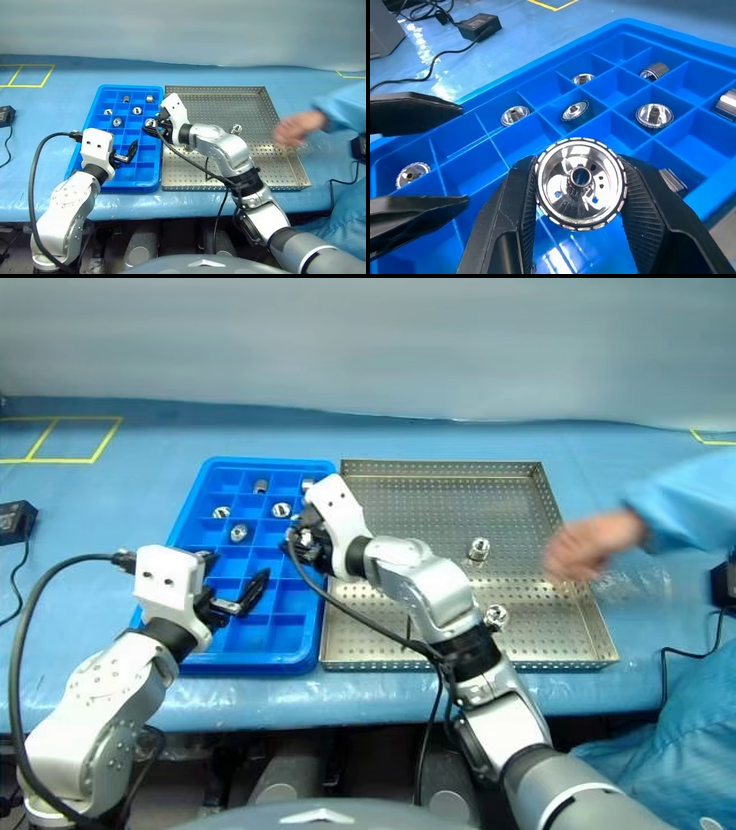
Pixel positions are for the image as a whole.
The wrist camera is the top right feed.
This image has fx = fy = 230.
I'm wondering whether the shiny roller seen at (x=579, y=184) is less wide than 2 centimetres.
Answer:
no
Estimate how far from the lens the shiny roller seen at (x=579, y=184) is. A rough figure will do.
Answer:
approximately 9 centimetres
